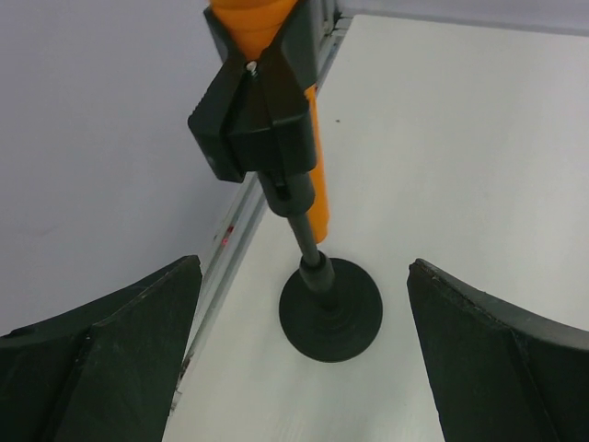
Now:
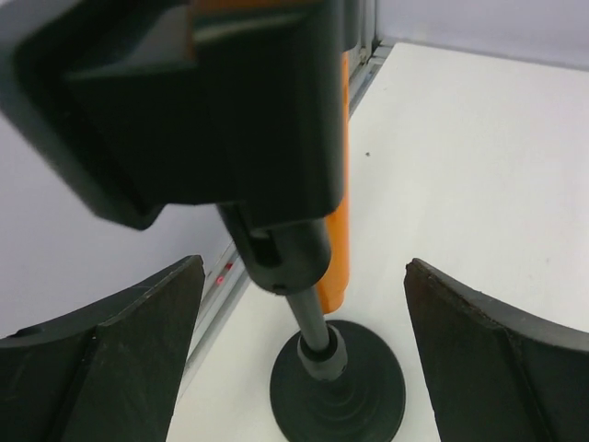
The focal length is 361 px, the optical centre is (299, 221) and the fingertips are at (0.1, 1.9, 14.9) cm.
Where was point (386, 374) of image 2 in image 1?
[366, 292]
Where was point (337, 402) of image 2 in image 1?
[330, 316]
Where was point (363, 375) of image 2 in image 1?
[349, 296]
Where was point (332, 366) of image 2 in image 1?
[324, 278]
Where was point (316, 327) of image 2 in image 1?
[310, 248]
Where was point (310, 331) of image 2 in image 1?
[307, 251]
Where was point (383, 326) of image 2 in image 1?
[362, 257]
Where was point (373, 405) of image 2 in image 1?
[358, 317]
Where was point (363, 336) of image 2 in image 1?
[348, 267]
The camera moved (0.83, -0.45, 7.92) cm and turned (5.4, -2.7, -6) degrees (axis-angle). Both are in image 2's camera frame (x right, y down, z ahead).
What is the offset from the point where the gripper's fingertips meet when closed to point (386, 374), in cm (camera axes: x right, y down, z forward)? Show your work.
Same point in image 1: (366, 292)
Lens distortion: small
With the camera's turn undone = (366, 292) rotated by (-5.4, 2.7, 6) degrees = (376, 337)
Shift in y = 337 - 374 = -37 px
Pixels from centre = 337 - 221 = 116 px
Depth = (focal length · move down - pixels from centre · move ahead) / shift = (361 · (-0.45) - 116 · 7.92) / (-37) = (-162.45 - 918.72) / (-37) = -1081.17 / (-37) = 29.2 cm
Right of the camera ≈ 7.2 cm
Down from the camera ≈ 12.5 cm
Offset = (right, down, depth) - fingertips = (7.2, 12.5, 29.2) - (0.1, 1.9, 14.9) = (7.1, 10.6, 14.3) cm
Between the fingers? no
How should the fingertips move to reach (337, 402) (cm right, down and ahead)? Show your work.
Same point in image 1: (330, 316)
Lens distortion: small
With the camera's turn undone = (330, 316) rotated by (-5.4, 2.7, 6) degrees = (336, 358)
Shift in y = 358 - 402 = -44 px
Pixels from centre = 358 - 221 = 137 px
Depth = (focal length · move down - pixels from centre · move ahead) / shift = (361 · (-0.45) - 137 · 7.92) / (-44) = (-162.45 - 1085.04) / (-44) = -1247.49 / (-44) = 28.4 cm
Right of the camera ≈ 3.0 cm
Down from the camera ≈ 14.4 cm
Offset = (right, down, depth) - fingertips = (3.0, 14.4, 28.4) - (0.1, 1.9, 14.9) = (2.9, 12.5, 13.5) cm
Between the fingers? no
